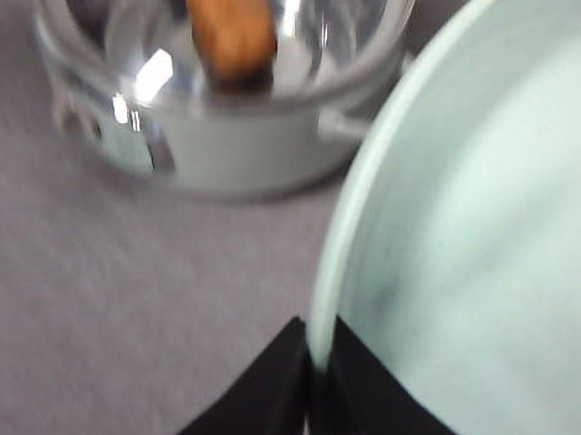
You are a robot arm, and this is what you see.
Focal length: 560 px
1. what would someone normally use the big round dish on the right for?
it's normally used for holding or serving food.
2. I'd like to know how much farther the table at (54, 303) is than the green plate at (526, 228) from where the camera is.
23.6 centimeters.
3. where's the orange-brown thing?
in the shiny metal container
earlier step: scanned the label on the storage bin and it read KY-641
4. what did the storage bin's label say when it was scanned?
the label read KY-641.
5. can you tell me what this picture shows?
a close-up of a pale green dish at the dark gripper tips, with a blurry shiny metal pot holding something orange-brown behind it on a greyish surface.
